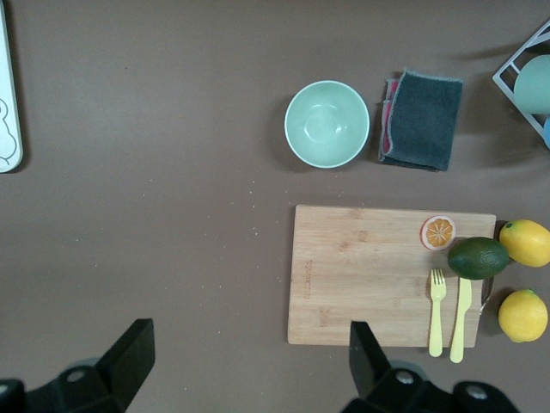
Input: Determine the physical width of the blue bowl @ (327, 122). (in m) Digits only.
Output: 0.12
Input: what depth is the blue bowl @ (327, 122) at
(in m) Digits only.
Output: 0.50
